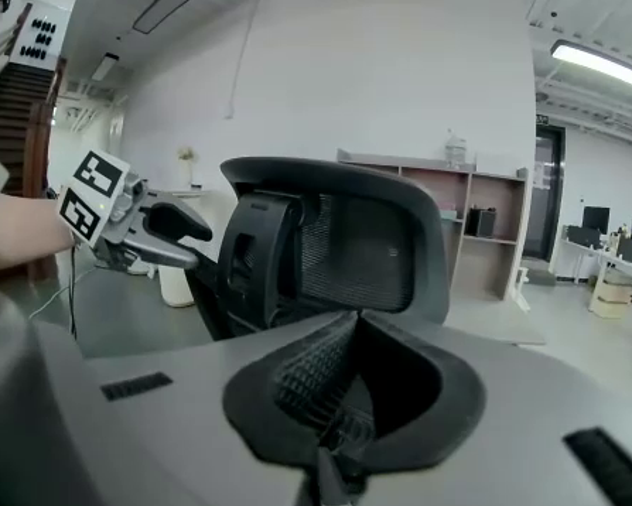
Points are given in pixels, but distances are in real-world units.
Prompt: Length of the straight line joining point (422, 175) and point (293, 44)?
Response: 123.1 centimeters.

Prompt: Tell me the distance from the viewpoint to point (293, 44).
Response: 101.4 centimeters.

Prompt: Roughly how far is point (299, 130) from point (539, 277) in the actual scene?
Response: 405.3 centimeters.

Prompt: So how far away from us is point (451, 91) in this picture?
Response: 69.4 centimeters.

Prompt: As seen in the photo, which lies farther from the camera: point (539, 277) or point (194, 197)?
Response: Point (539, 277).

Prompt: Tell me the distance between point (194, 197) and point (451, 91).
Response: 160.2 centimeters.

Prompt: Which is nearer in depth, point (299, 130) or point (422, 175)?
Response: Point (422, 175).

